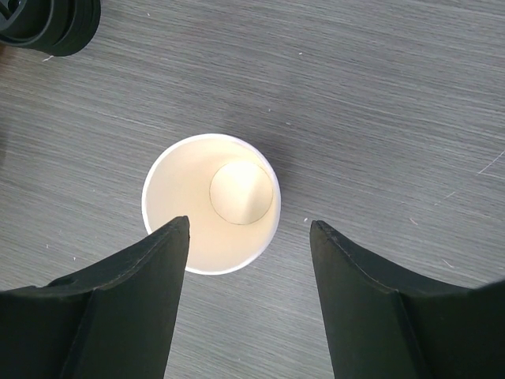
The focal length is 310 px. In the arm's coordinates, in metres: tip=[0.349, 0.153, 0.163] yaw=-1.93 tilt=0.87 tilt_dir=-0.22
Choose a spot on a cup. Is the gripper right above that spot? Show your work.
Cup: pixel (213, 179)
Where the gripper would land: (273, 206)
Gap right in the image ≈ -0.058 m
Gap up in the image ≈ 0.024 m
Image right, in the arm's axes = (cos(yaw), sin(yaw)) = (cos(-1.93), sin(-1.93)) = (-0.352, -0.936)
Image up, in the arm's axes = (-sin(yaw), cos(yaw)) = (0.936, -0.352)
Move = gap right × image right + gap up × image up = -0.058 × (-0.352, -0.936) + 0.024 × (0.936, -0.352) = (0.043, 0.046) m
Goal = tip + move = (0.349, 0.153) + (0.043, 0.046) = (0.392, 0.199) m
Length of the move = √(0.043² + 0.046²) = 0.063 m
Lined up (within 0.02 m)? 0.063 ≥ 0.02, so no
